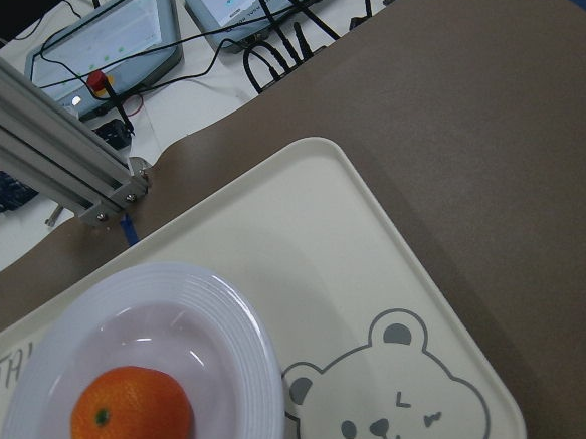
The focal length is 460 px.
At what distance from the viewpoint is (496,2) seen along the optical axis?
0.371 m

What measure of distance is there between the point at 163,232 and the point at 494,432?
276 millimetres

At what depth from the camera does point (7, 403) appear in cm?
38.2

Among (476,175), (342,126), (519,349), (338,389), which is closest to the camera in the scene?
(519,349)

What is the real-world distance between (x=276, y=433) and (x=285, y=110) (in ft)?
0.877

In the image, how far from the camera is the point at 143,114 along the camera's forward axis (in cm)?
65.9

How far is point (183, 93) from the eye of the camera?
2.113 feet

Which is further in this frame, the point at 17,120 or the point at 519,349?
the point at 17,120

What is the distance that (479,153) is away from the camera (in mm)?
321

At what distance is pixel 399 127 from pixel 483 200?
88 mm

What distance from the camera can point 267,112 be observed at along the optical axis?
0.415 m

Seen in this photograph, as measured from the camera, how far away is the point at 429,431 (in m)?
0.257

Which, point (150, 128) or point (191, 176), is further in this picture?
point (150, 128)

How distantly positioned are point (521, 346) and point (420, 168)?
0.440ft

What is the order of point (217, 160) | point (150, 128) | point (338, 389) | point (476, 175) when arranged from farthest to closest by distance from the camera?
point (150, 128), point (217, 160), point (476, 175), point (338, 389)

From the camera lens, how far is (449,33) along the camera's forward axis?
376 mm

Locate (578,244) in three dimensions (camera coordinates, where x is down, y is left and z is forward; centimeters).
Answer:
(1.5, -16.6, 27.3)

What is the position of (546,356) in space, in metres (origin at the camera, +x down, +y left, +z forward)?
(0.074, -0.138, 0.255)

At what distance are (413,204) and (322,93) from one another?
13.7cm

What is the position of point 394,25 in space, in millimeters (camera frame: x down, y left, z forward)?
(-166, -87, 402)

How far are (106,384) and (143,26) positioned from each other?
1.958 feet

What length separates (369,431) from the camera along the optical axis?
10.57 inches
